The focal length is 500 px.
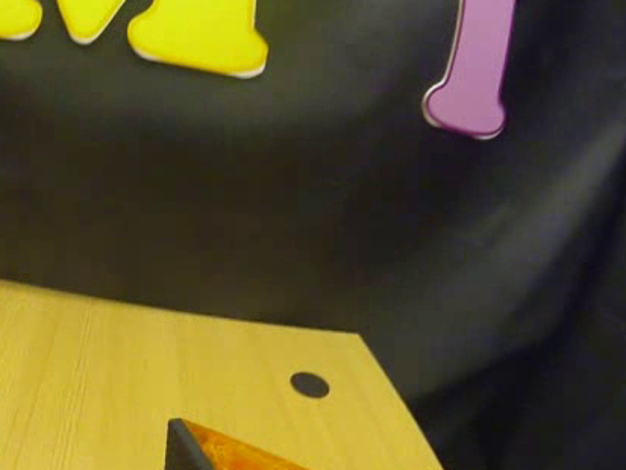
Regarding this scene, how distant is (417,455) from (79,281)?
1.668 ft

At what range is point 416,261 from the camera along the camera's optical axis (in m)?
0.770

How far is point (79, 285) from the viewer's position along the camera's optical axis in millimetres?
573

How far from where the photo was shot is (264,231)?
25.09 inches

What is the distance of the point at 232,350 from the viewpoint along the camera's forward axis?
1.975 ft

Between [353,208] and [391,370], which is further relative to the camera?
[391,370]

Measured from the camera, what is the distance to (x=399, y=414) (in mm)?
592

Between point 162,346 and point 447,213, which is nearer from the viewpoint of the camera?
point 162,346

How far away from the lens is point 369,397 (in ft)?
1.988

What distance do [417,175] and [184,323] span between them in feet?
1.329

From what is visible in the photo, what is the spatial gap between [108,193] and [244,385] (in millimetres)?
307

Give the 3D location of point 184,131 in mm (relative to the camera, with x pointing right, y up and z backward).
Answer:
(-144, 136, -532)

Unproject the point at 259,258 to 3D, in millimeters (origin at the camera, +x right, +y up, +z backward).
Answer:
(-72, -35, -655)

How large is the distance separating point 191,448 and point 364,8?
1.970ft

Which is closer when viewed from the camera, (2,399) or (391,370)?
(2,399)

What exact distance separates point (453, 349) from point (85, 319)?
710mm

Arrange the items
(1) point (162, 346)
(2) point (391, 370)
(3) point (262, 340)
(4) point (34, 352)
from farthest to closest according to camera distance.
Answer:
(2) point (391, 370), (3) point (262, 340), (1) point (162, 346), (4) point (34, 352)

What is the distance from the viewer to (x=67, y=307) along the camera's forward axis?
54.2 cm

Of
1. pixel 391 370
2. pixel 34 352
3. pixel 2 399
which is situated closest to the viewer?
pixel 2 399

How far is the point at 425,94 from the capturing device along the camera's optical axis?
0.651 m

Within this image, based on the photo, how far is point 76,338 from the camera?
0.492 m

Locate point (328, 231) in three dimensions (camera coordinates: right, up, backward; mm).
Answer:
(22, 6, -677)

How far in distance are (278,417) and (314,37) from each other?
0.493 m
